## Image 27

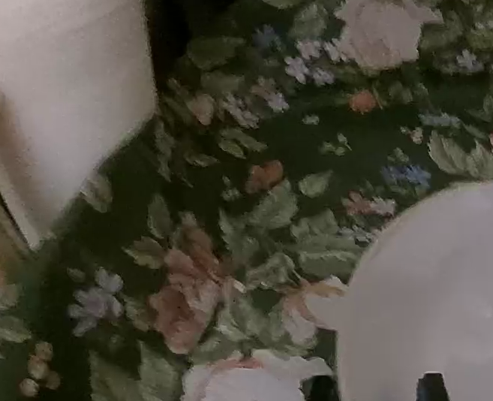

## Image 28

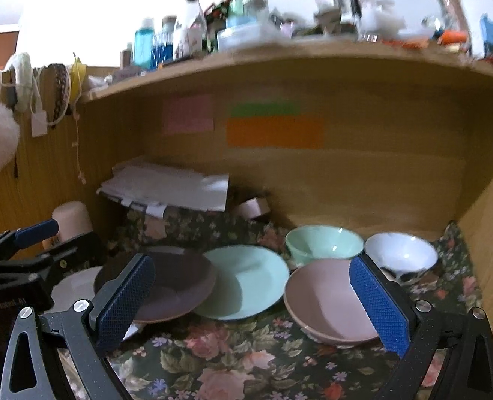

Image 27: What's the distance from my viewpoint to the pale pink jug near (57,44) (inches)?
5.5
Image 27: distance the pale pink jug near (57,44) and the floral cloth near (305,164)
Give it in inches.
5.9
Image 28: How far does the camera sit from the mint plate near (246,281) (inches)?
14.6
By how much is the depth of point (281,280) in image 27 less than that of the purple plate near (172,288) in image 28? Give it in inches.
5.9
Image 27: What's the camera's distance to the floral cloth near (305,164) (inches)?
9.8
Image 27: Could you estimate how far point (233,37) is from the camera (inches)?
10.6
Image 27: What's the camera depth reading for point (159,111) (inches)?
7.8
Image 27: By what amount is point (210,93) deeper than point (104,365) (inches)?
4.3
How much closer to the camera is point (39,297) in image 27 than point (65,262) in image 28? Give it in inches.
2.8
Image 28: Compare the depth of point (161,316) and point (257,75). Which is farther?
point (257,75)
